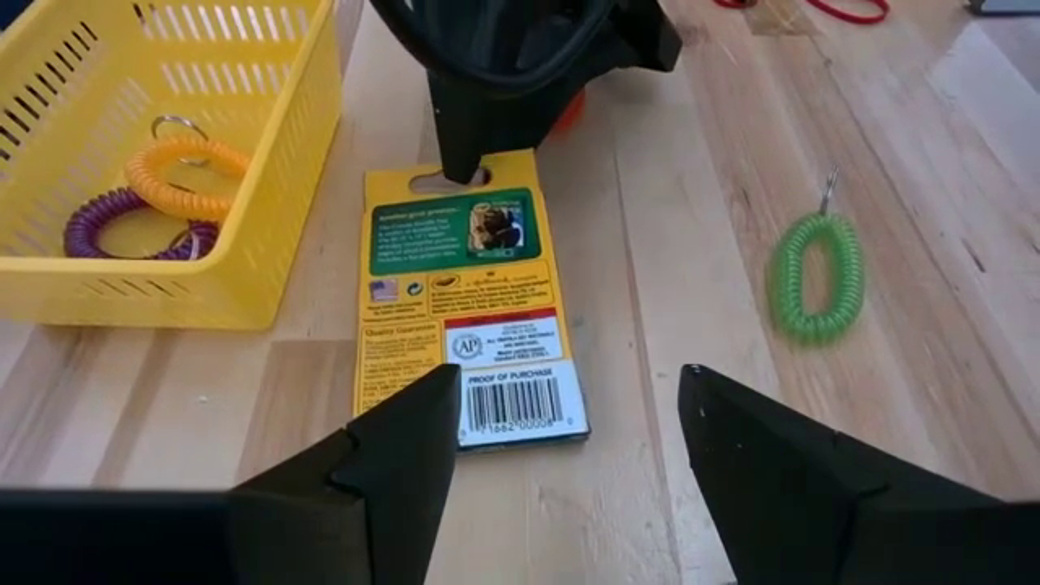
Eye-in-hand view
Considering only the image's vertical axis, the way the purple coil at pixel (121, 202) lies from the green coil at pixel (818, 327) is up.
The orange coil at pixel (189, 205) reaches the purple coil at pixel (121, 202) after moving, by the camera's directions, 3.4 cm left, 0.3 cm up and 1.0 cm forward.
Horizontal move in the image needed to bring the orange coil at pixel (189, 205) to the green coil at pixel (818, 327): right.
